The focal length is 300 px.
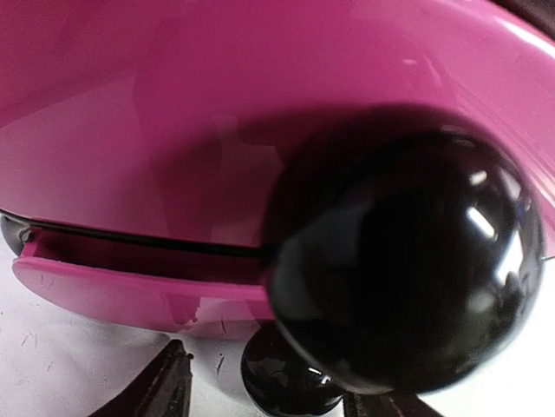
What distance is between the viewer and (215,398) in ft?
0.30

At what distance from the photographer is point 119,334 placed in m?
0.10

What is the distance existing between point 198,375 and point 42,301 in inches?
3.08

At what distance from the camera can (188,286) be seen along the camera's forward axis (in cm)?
7.0

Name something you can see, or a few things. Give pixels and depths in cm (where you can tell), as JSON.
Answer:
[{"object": "larger wheel", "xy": [408, 261]}, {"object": "small black wheel", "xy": [290, 382], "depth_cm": 7.0}]

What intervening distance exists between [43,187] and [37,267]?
0.03m

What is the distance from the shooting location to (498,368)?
10.3 cm

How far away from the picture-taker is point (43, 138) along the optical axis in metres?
0.05

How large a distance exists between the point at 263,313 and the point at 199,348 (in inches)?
1.68

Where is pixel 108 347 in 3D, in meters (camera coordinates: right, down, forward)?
(-0.064, 0.057, 0.096)

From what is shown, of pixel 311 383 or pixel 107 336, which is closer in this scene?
pixel 311 383

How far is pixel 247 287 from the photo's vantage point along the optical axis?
73 mm

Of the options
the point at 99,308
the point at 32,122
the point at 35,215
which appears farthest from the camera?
the point at 99,308

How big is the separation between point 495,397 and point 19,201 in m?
0.21

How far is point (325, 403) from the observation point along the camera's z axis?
0.225 ft

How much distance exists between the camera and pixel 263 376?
0.07 m

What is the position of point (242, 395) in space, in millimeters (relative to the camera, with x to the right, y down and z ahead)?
(-10, 71, 94)
